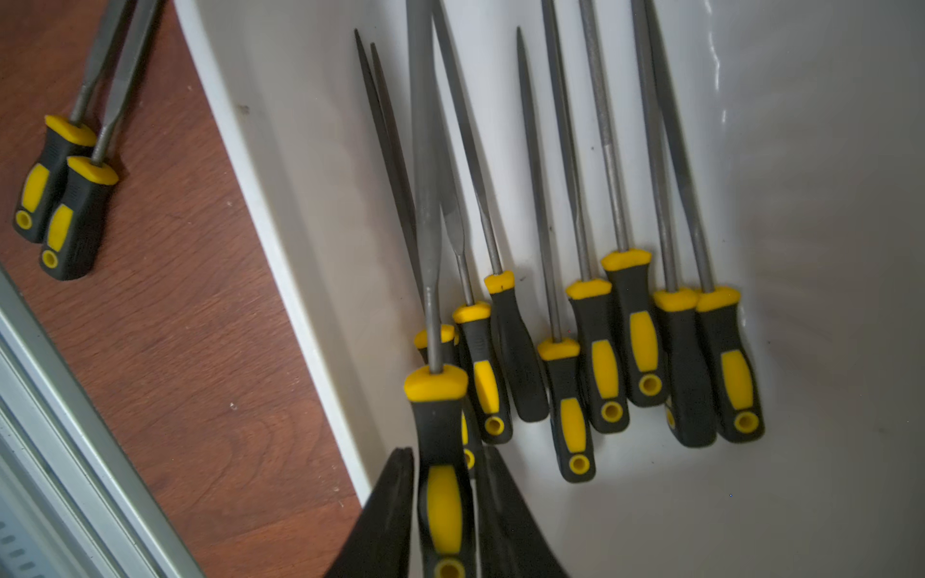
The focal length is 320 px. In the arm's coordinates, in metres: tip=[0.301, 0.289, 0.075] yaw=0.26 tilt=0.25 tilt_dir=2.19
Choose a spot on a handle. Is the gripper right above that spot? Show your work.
Handle: pixel (740, 416)
Going straight down, the gripper lands at: (452, 470)
Offset right in the picture ≈ 0.110 m
Offset up in the picture ≈ -0.003 m
Picture right, in the arm's axes = (cos(yaw), sin(yaw)) = (cos(0.26), sin(0.26)) = (0.966, 0.257)
Picture up, in the arm's axes = (-sin(yaw), cos(yaw)) = (-0.257, 0.966)
Move = offset right × picture right + offset up × picture up = 0.110 × (0.966, 0.257) + (-0.003) × (-0.257, 0.966) = (0.107, 0.025) m
Target = tip + move = (0.301, 0.289) + (0.107, 0.025) = (0.408, 0.314) m
Distance to move = √(0.107² + 0.025²) = 0.110 m
Lined up (within 0.02 m)? 0.110 ≥ 0.02, so no
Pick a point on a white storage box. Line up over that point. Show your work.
White storage box: pixel (801, 79)
Going straight down, the gripper lands at: (452, 470)
Offset right in the picture ≈ 0.102 m
Offset up in the picture ≈ 0.106 m
Picture right, in the arm's axes = (cos(yaw), sin(yaw)) = (cos(0.26), sin(0.26)) = (0.966, 0.257)
Picture up, in the arm's axes = (-sin(yaw), cos(yaw)) = (-0.257, 0.966)
Move = offset right × picture right + offset up × picture up = 0.102 × (0.966, 0.257) + 0.106 × (-0.257, 0.966) = (0.071, 0.129) m
Target = tip + move = (0.301, 0.289) + (0.071, 0.129) = (0.372, 0.418) m
Distance to move = √(0.071² + 0.129²) = 0.147 m
Lined up before moving (within 0.02 m)? 0.147 ≥ 0.02, so no
